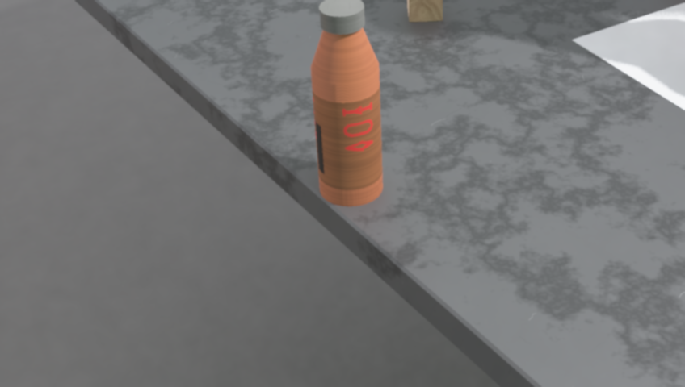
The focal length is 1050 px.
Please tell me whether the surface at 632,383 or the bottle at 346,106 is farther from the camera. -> The bottle at 346,106
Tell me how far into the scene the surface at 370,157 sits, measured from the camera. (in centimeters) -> 74.8 cm
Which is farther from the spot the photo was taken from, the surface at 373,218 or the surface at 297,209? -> The surface at 297,209
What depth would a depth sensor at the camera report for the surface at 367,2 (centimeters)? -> 103.6 cm
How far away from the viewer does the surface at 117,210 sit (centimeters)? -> 192.5 cm
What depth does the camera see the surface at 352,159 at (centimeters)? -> 74.2 cm
